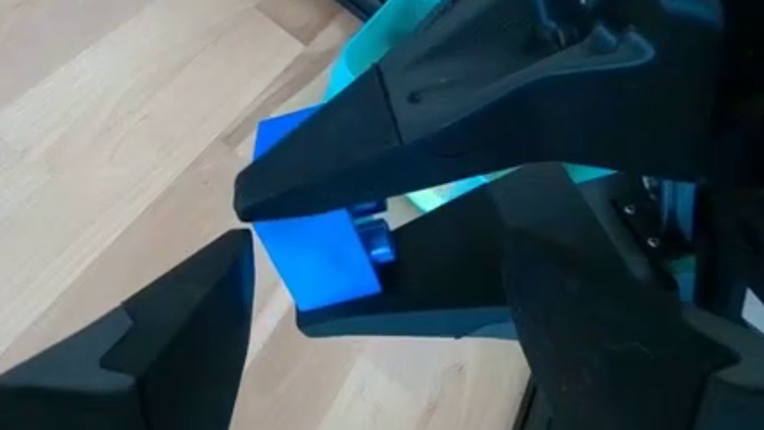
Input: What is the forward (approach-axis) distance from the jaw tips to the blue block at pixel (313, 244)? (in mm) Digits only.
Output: 5
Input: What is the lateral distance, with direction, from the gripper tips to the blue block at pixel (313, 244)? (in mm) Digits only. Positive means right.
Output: -13
